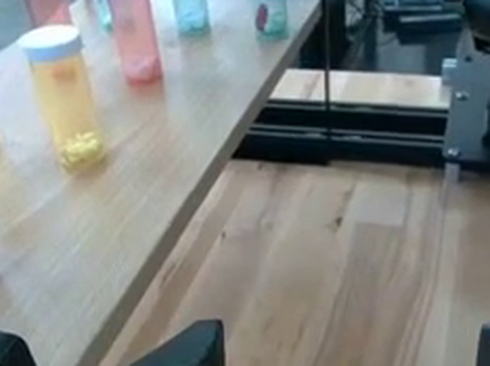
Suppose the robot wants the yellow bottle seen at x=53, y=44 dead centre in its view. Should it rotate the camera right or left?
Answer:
left
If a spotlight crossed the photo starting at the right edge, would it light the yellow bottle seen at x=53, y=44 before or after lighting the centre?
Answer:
after
